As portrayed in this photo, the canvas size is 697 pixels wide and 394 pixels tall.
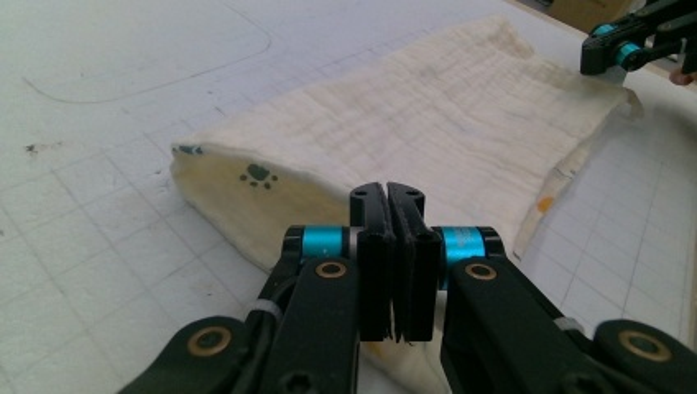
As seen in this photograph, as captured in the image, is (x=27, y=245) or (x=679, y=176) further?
(x=679, y=176)

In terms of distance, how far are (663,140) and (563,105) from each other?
0.095m

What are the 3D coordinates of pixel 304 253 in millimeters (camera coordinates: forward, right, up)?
(84, -10, -14)

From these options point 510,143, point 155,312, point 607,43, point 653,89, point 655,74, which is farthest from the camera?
point 655,74

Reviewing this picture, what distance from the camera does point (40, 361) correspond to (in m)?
0.103

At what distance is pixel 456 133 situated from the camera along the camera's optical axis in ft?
0.743

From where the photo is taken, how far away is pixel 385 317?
8.2 centimetres

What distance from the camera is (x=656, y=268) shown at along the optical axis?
18.6 centimetres

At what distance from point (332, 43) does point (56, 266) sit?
229mm

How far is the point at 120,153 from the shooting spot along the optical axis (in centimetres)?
15.9

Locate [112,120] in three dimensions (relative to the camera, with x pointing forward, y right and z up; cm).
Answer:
(17.2, -11.4, 3.6)

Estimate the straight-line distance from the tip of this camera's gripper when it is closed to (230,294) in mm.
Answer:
62

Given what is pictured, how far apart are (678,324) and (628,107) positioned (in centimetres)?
23.2

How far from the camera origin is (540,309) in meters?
0.060

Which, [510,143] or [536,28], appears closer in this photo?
[510,143]

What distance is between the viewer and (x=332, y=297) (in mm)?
63

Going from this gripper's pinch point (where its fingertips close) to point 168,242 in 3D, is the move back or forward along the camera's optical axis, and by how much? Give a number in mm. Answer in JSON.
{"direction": "forward", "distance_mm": 24}

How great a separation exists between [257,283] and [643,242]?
210mm

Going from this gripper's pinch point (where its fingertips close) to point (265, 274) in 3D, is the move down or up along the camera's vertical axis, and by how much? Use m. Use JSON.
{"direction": "down", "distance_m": 0.023}

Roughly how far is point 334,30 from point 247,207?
0.217m

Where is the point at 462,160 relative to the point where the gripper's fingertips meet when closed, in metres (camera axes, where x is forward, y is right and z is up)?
(0.097, 0.057, 0.028)

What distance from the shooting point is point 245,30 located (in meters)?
0.260

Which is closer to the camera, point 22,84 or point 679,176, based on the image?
point 22,84

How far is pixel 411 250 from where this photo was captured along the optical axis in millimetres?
77

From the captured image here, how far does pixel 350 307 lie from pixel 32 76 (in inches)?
8.50

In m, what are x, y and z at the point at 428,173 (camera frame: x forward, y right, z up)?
(0.193, 0.044, 0.012)

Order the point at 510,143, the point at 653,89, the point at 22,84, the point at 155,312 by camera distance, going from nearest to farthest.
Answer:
the point at 155,312, the point at 22,84, the point at 510,143, the point at 653,89
